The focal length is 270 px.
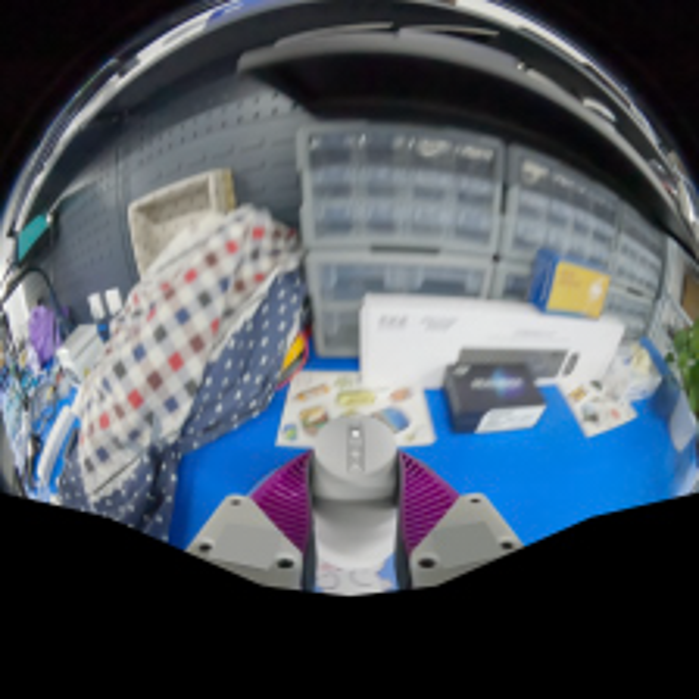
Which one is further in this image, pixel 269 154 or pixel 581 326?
pixel 269 154

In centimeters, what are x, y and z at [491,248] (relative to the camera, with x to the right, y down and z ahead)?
(20.6, -14.7, 34.1)

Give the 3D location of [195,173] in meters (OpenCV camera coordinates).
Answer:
(-0.338, -0.382, 0.426)

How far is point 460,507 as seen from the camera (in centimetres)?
8.7

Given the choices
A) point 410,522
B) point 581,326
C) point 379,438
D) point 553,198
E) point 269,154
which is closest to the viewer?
point 410,522

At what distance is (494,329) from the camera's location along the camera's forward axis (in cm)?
34.8

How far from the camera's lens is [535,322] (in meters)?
0.334

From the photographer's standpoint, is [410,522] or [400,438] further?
[400,438]

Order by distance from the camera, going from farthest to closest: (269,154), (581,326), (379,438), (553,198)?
1. (269,154)
2. (581,326)
3. (553,198)
4. (379,438)

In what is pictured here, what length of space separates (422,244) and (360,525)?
349 mm

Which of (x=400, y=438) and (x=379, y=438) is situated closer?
(x=379, y=438)

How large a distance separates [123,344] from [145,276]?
0.159 m

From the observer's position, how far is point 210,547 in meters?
0.062

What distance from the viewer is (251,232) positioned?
36.6 cm

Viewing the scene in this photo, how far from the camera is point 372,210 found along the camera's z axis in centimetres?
33.7

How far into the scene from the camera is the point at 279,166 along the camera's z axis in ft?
1.402

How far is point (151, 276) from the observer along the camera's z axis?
1.159 feet

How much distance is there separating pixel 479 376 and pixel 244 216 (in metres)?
0.417

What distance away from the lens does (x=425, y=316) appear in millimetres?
349

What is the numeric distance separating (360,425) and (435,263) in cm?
29.8

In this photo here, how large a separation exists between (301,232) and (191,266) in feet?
0.863

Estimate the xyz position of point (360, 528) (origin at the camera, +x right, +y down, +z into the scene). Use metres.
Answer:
(0.006, 0.101, 0.128)

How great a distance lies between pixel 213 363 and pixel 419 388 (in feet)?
0.993
